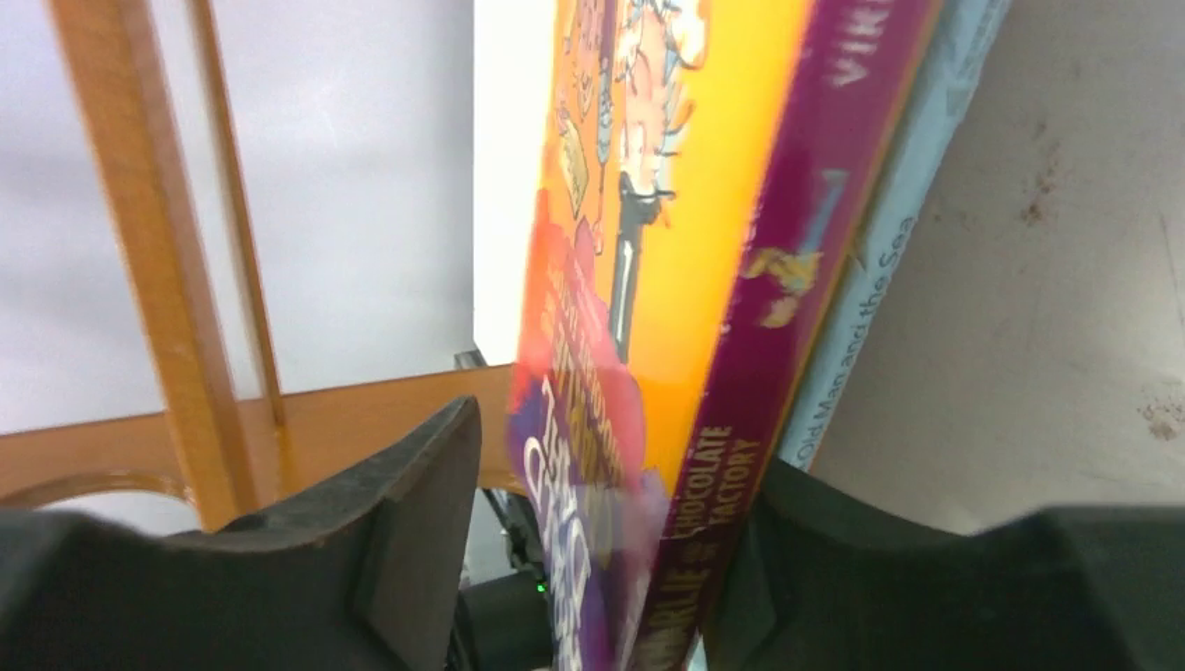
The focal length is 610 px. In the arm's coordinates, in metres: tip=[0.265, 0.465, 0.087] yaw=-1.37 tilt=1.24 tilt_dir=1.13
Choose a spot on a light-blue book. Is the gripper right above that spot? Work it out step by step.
Light-blue book: pixel (924, 115)
Spot straight below the gripper: (807, 370)
Offset right in the image ≈ 0.055 m
Offset up in the image ≈ 0.066 m
Image right, in the arm's axes = (cos(yaw), sin(yaw)) = (cos(-1.37), sin(-1.37)) = (0.199, -0.980)
Image up, in the arm's axes = (-sin(yaw), cos(yaw)) = (0.980, 0.199)
Move = offset right × image right + offset up × image up = 0.055 × (0.199, -0.980) + 0.066 × (0.980, 0.199) = (0.076, -0.041) m
New position = tip + move = (0.265, 0.465) + (0.076, -0.041) = (0.341, 0.424) m
Distance to move = √(0.076² + (-0.041)²) = 0.086 m
Lined up (within 0.02 m)? 0.086 ≥ 0.02, so no
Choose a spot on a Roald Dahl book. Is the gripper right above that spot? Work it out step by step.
Roald Dahl book: pixel (725, 101)
Spot straight below the gripper: (807, 370)
Offset right in the image ≈ 0.066 m, ignoring height (the point only appears left of the landing spot because of the viewpoint)
Offset up in the image ≈ 0.065 m
Image right, in the arm's axes = (cos(yaw), sin(yaw)) = (cos(-1.37), sin(-1.37)) = (0.199, -0.980)
Image up, in the arm's axes = (-sin(yaw), cos(yaw)) = (0.980, 0.199)
Move = offset right × image right + offset up × image up = 0.066 × (0.199, -0.980) + 0.065 × (0.980, 0.199) = (0.077, -0.052) m
New position = tip + move = (0.265, 0.465) + (0.077, -0.052) = (0.342, 0.413) m
Distance to move = √(0.077² + (-0.052)²) = 0.093 m
Lined up (within 0.02 m)? 0.093 ≥ 0.02, so no
